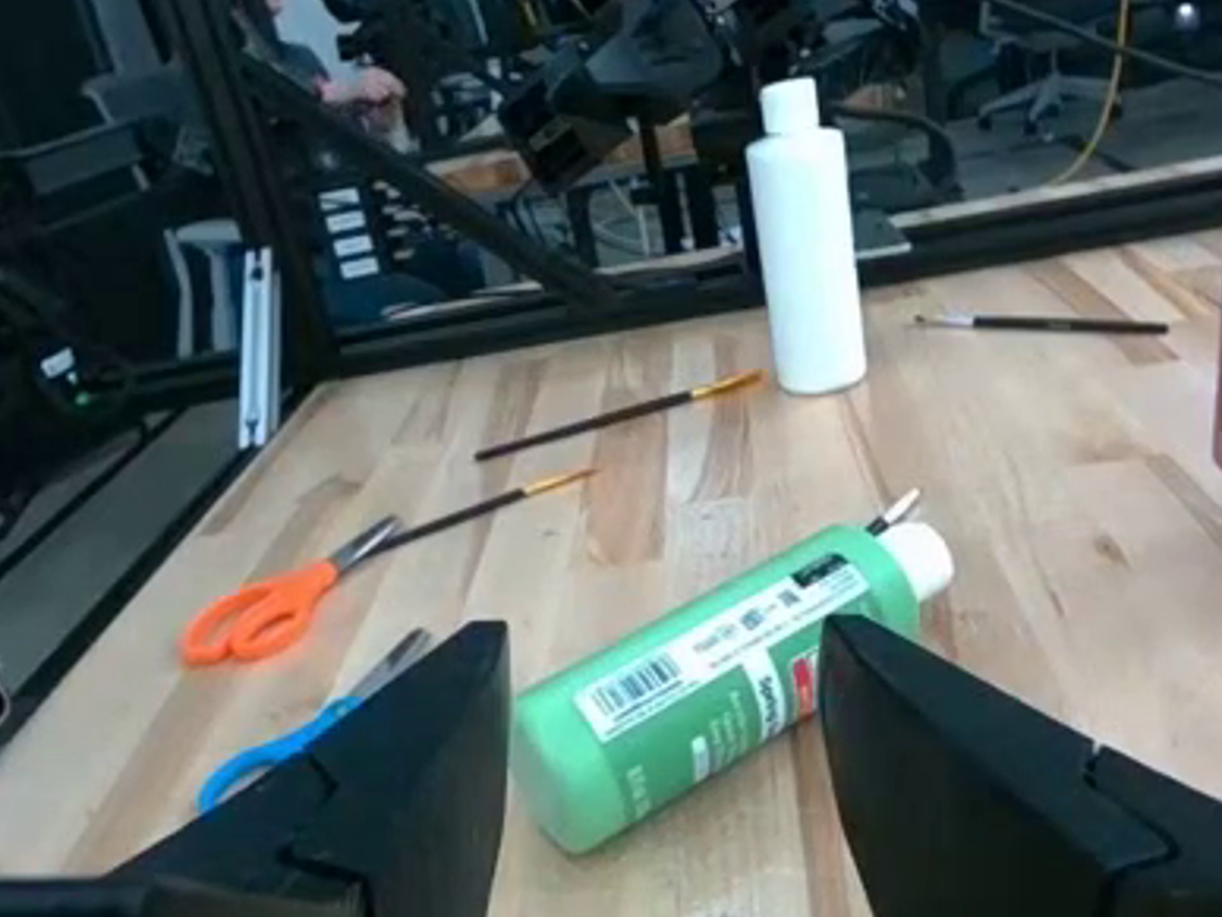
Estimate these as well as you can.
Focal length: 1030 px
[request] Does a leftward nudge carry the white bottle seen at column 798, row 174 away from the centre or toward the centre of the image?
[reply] toward the centre
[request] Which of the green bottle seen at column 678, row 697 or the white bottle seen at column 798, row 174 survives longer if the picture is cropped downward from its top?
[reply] the green bottle
